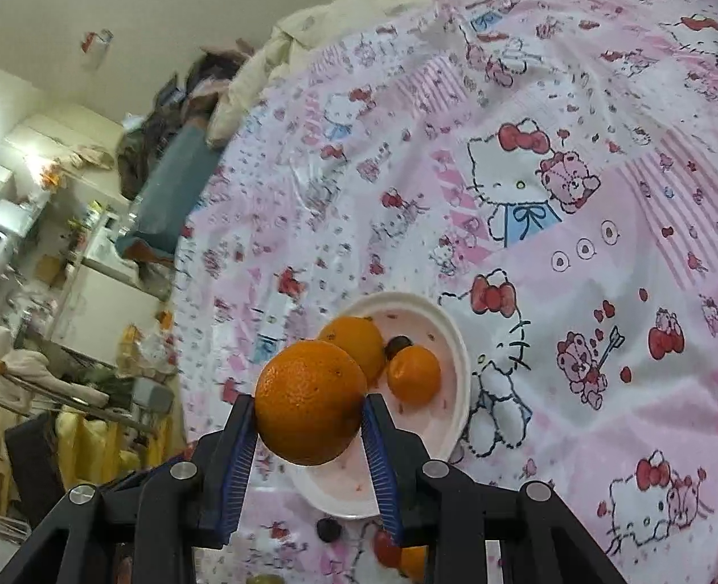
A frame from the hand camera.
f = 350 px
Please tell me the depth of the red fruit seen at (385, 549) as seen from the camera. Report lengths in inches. About 8 inches.
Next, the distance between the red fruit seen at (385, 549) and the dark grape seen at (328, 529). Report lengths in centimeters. Close to 7 centimeters.
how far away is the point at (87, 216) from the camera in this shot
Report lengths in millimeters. Estimated at 2376 millimeters.
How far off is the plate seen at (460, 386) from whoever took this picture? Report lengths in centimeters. The camera is 23 centimeters from the plate seen at (460, 386).
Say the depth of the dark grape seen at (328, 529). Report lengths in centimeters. Close to 25 centimeters.
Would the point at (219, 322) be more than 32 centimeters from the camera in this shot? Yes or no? yes
